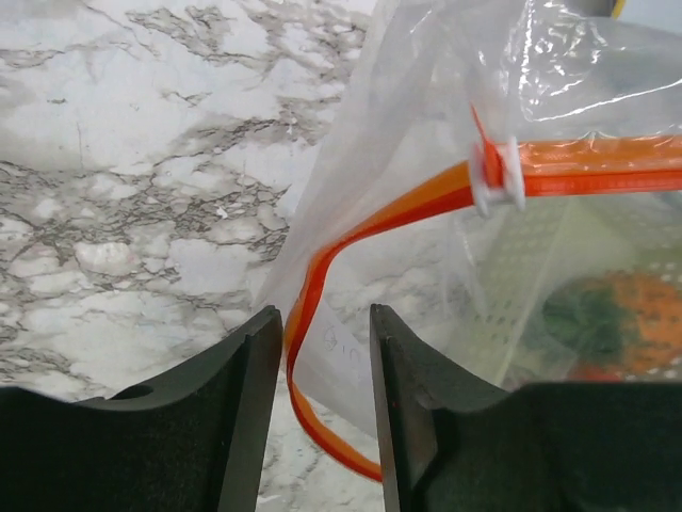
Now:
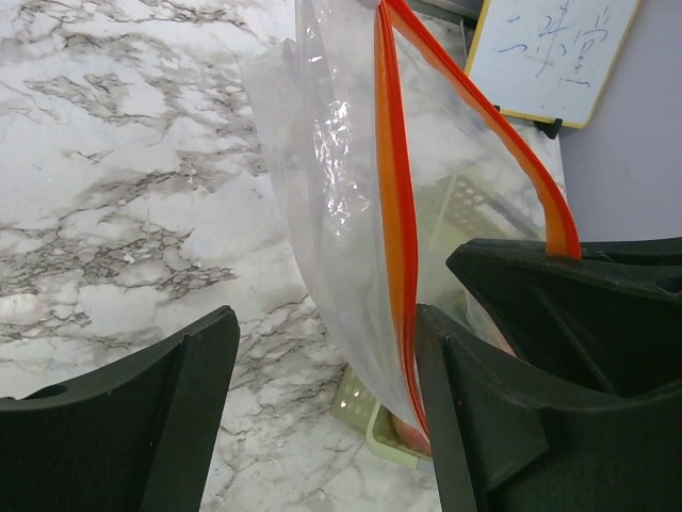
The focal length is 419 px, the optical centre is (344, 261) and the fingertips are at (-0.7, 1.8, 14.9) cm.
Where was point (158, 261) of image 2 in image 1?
[251, 218]
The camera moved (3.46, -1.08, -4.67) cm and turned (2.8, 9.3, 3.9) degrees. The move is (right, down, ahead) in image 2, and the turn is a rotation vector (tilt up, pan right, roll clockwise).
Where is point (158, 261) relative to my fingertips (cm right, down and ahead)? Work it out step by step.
In image 1: (251, 218)
Lens distortion: small, but the parallax is too slight for a reliable depth
Depth by eye: about 35.5 cm
Right of the camera = (x - centre x) * depth / focal length = (158 - 344) * 35.5 / 419 = -15.8 cm
Down from the camera = (y - centre y) * depth / focal length = (261 - 261) * 35.5 / 419 = 0.0 cm
From the fingertips = (right, down, depth) - fingertips = (-15.8, 0.0, 35.5) - (-0.7, 1.8, 14.9) = (-15.1, -1.8, 20.6) cm
Between the fingers? no
